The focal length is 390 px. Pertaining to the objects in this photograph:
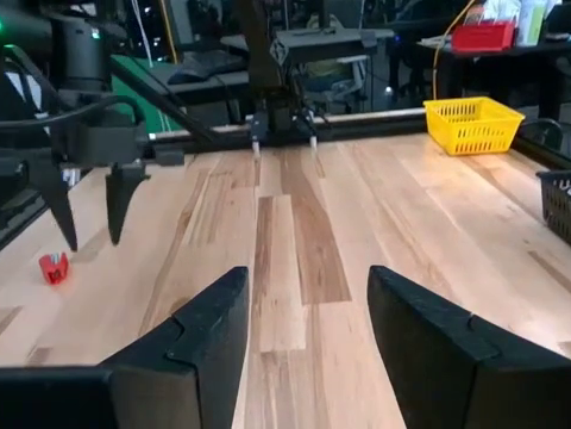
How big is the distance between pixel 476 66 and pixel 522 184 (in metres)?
2.406

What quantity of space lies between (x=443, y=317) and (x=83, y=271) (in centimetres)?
41.4

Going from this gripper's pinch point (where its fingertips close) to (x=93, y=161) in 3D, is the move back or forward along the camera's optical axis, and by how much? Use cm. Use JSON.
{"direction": "forward", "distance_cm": 19.6}

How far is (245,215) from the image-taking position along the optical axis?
493 millimetres

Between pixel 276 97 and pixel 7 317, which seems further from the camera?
pixel 276 97

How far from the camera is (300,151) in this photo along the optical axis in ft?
2.273

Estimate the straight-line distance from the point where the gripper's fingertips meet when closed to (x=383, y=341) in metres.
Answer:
0.025

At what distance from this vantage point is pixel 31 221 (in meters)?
0.528

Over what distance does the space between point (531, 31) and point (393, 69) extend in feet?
4.422

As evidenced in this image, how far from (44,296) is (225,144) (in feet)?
1.424

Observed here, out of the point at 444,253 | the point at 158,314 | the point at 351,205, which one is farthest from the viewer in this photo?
the point at 351,205

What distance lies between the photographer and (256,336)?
0.307m

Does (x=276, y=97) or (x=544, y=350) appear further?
(x=276, y=97)

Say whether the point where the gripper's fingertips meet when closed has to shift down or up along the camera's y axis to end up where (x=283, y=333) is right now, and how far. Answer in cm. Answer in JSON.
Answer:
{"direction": "down", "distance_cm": 7.6}

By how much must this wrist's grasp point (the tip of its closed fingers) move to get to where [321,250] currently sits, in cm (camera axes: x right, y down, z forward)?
(3.0, 1.9, 29.8)

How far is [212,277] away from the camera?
0.381 meters

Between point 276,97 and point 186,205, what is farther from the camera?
point 276,97

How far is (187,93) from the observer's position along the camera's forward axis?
3.674 ft

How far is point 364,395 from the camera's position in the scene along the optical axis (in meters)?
0.253

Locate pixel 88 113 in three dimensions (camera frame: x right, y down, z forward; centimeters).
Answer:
(-15.7, -8.0, 30.4)

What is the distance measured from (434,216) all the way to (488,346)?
1.360 ft

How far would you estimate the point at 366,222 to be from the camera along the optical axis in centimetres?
45.4

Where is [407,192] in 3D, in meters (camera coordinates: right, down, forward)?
(0.160, -0.029, 0.513)

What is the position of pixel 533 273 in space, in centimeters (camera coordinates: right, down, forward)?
(22.2, 5.3, 34.9)

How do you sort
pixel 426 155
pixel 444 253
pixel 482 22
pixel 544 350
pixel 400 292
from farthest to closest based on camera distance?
pixel 482 22, pixel 426 155, pixel 444 253, pixel 400 292, pixel 544 350

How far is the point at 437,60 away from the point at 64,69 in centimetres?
265.5

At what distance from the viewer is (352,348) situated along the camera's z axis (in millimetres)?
289
